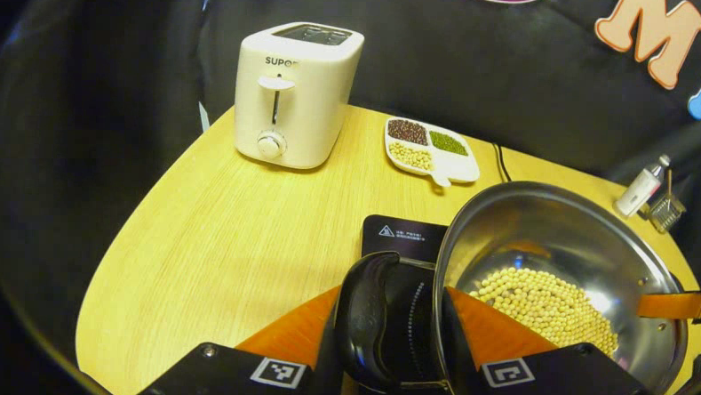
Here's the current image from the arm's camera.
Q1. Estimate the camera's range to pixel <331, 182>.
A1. 33.2 cm

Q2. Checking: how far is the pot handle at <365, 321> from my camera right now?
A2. 11.1 cm

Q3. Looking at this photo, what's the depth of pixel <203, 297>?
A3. 18.7 cm

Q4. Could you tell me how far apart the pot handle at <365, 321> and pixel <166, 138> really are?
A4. 58.4 cm

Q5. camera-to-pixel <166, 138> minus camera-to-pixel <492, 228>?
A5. 29.6 cm

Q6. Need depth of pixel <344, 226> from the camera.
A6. 28.5 cm

